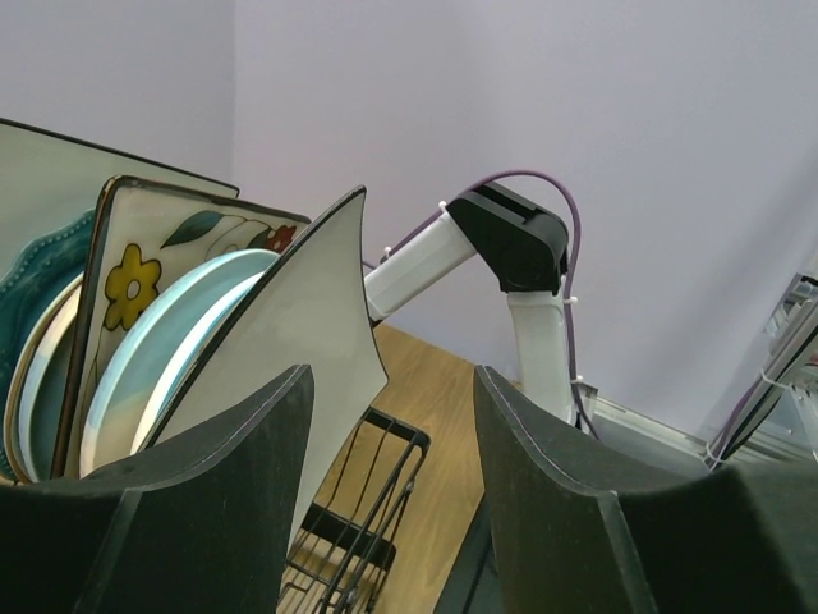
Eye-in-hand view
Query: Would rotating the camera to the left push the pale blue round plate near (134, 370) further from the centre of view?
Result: No.
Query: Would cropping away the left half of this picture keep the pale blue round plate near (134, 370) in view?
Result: No.
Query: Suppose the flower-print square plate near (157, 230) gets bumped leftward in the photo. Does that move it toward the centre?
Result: No.
